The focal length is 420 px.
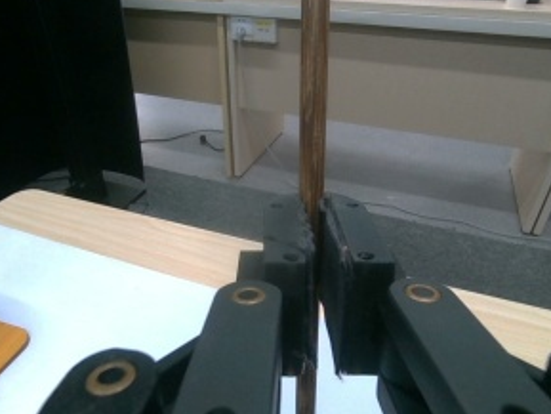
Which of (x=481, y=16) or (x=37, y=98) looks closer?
(x=481, y=16)

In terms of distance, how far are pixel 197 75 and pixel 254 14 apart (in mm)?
377

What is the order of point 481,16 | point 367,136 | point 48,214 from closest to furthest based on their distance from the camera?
point 48,214, point 481,16, point 367,136

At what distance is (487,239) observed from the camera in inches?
59.76

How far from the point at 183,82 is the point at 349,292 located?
1785 millimetres

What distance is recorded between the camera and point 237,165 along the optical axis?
185.1cm

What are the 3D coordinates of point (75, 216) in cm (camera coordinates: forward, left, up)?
(49.2, 23.9, -1.1)

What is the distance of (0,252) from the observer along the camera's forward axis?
406 millimetres

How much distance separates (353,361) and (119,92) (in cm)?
143.3

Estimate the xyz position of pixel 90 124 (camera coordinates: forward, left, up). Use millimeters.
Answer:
(1467, 660, 293)

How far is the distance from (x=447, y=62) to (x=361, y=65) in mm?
275

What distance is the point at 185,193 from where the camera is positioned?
1.749m

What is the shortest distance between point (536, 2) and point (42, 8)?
150.7 centimetres

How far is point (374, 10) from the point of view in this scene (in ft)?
4.261

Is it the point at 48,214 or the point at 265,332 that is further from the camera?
the point at 48,214

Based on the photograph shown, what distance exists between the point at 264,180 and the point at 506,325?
5.080ft

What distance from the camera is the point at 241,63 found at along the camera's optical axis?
1.580m

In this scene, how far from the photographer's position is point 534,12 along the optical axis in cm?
118.2

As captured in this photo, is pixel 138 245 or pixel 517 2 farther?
pixel 517 2

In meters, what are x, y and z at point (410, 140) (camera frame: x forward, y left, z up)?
(2.239, -0.730, 0.361)

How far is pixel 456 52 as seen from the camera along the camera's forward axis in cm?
129.9

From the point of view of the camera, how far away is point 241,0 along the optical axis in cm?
143.5

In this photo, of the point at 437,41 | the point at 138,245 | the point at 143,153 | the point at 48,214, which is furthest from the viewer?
the point at 143,153
